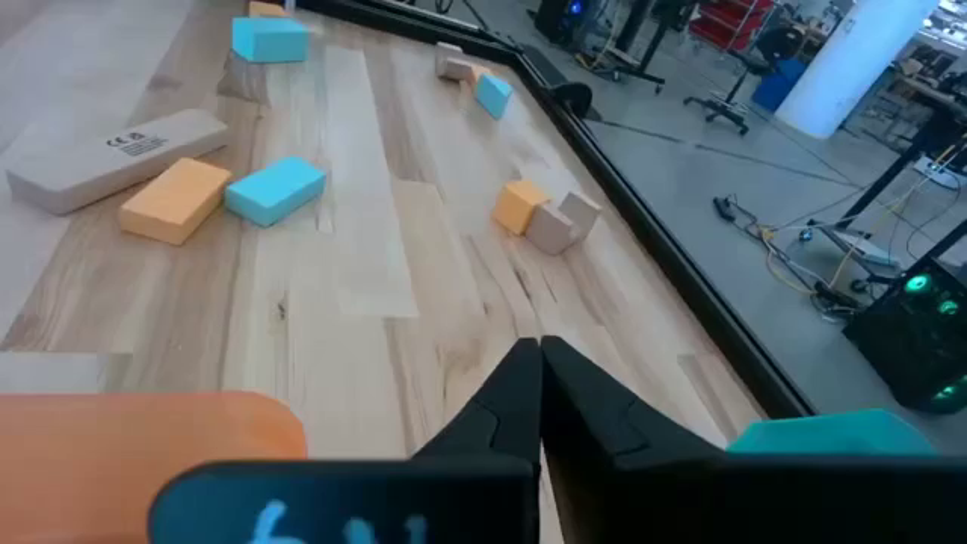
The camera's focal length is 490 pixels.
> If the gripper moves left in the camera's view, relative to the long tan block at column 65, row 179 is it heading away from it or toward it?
toward it
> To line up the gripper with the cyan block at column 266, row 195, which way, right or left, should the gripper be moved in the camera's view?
left
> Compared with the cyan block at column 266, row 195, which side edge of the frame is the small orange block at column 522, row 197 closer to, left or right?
right
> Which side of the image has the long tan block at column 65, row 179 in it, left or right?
left
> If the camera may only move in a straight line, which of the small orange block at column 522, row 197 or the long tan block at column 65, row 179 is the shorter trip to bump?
the long tan block
